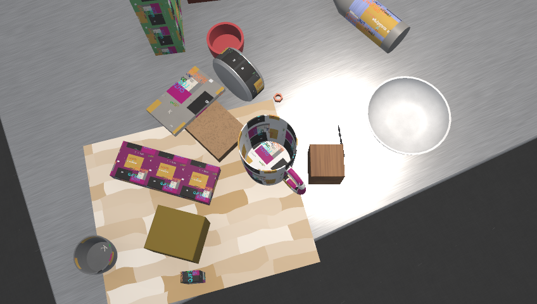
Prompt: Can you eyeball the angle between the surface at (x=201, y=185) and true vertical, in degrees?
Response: 90

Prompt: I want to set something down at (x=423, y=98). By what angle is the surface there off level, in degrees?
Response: 40

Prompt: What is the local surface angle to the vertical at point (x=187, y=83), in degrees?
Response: 73

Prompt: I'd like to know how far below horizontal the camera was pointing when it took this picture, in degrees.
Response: 73

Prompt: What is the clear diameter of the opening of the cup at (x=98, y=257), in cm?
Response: 5

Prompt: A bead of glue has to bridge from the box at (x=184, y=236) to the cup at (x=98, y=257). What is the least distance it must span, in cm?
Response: 5

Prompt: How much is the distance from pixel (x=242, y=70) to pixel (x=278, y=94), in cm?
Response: 9

